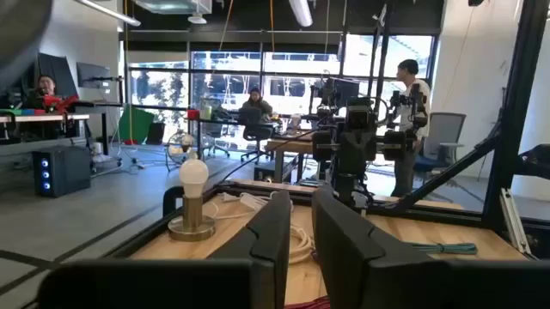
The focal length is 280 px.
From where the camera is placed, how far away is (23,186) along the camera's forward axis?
128.72 inches

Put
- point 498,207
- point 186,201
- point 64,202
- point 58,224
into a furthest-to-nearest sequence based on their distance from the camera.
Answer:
1. point 64,202
2. point 58,224
3. point 498,207
4. point 186,201

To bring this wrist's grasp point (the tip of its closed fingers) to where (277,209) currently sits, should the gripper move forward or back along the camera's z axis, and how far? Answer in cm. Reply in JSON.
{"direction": "back", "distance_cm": 2.4}

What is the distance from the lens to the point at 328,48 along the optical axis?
4.622 meters

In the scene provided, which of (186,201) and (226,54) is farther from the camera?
(226,54)

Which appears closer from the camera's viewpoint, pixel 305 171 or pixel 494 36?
pixel 305 171

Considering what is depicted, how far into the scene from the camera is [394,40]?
4400 mm

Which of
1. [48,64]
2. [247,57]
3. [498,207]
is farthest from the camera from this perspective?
[247,57]

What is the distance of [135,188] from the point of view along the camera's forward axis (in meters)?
3.451

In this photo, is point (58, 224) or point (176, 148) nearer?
point (58, 224)

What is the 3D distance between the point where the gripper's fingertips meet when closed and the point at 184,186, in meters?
0.494

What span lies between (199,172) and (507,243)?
689 mm

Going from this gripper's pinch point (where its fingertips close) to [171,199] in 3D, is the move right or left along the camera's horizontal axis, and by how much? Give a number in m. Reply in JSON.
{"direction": "left", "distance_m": 0.284}

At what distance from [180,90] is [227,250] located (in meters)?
5.541

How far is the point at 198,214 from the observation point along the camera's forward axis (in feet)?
1.883

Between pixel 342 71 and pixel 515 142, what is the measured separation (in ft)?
13.770

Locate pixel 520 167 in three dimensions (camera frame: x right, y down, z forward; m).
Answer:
(0.581, 0.025, 0.657)

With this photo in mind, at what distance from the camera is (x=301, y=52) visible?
4729 millimetres

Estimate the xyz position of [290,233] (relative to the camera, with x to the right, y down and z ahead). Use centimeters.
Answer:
(3.0, 16.3, 60.0)

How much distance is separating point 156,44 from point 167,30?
12.57 inches

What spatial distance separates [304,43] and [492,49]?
272.5 centimetres

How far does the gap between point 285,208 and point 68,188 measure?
3.893 meters

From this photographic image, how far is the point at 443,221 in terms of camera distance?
0.704 meters

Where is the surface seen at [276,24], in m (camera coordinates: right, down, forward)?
(-0.010, -2.282, 4.757)

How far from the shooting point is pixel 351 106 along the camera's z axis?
0.636 metres

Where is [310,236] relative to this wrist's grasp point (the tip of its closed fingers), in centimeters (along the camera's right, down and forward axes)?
(6.1, 14.8, 47.9)

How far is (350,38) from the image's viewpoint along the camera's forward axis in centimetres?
454.0
